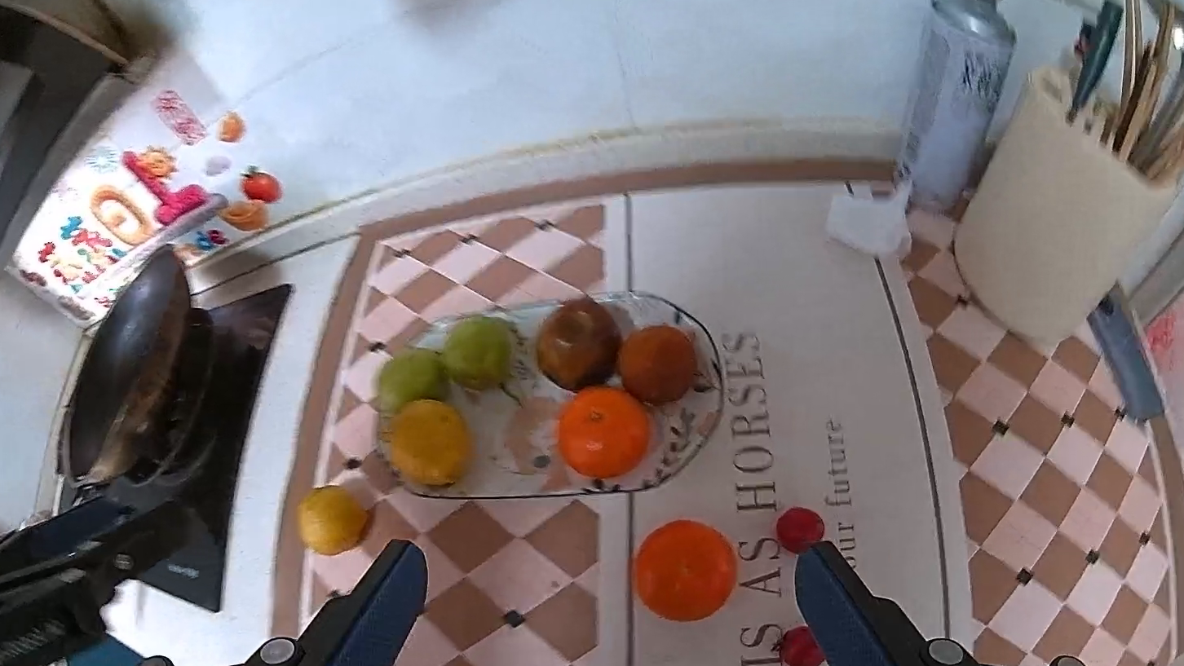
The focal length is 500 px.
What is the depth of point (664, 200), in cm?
46.0
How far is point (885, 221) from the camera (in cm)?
38.4
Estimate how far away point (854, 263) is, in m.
0.40
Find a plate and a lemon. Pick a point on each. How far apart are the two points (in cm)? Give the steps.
Plate: at (514, 418), depth ≈ 38.8 cm
Lemon: at (429, 437), depth ≈ 33.2 cm
Gap across the image ≈ 5.2 cm
Depth gap = 38.8 - 33.2 = 5.6 cm
Straight-line distance = √(gap across the image² + depth gap²) = √(5.2² + 5.6²) = 7.6 cm
